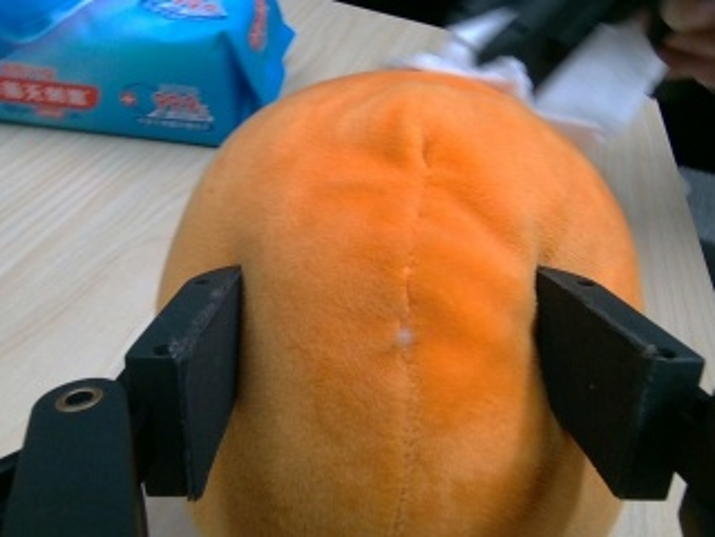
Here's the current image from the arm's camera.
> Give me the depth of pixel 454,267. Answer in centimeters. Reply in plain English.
Seen from the camera, pixel 454,267 lies at a depth of 8.1 centimeters.
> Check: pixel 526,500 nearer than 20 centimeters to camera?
yes
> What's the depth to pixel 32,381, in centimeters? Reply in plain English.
Along the camera's viewing axis, pixel 32,381 is 15.6 centimeters out.
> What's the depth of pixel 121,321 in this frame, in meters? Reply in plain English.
From the lens, pixel 121,321 is about 0.176 meters away.
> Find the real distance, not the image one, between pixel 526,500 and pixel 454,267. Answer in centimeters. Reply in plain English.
The distance from pixel 526,500 to pixel 454,267 is 3.9 centimeters.
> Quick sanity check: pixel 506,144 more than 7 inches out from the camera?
no
